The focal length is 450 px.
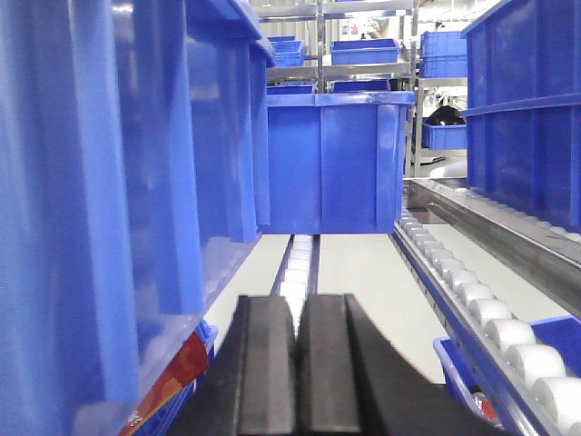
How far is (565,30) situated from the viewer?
0.568 metres

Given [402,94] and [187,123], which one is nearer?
[187,123]

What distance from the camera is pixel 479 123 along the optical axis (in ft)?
2.772

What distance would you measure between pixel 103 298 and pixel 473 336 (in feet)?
0.820

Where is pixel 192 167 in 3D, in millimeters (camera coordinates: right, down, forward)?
(-49, -18, 226)

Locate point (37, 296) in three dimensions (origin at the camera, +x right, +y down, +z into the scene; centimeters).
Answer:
(-8.2, 3.0, 14.8)

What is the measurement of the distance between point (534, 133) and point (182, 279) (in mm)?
585

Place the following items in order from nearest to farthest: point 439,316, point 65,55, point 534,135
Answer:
point 65,55
point 439,316
point 534,135

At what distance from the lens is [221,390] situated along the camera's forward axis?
0.254 ft

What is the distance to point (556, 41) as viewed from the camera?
588 millimetres

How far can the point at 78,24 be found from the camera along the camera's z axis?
150mm

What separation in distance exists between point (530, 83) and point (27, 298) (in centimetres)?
71.6

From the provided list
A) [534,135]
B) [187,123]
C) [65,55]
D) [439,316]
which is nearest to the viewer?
[65,55]

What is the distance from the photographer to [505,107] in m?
0.734

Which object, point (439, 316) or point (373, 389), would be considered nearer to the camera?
point (373, 389)

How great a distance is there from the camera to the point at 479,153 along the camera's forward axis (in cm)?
84.4

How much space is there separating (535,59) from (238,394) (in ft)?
2.317

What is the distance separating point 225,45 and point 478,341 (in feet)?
0.920

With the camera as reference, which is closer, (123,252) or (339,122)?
(123,252)

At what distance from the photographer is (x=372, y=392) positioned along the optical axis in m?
0.074

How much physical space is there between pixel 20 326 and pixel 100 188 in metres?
0.052

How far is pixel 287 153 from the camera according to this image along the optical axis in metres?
0.546

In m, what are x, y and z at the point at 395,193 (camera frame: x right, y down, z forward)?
(0.129, -0.013, 0.550)
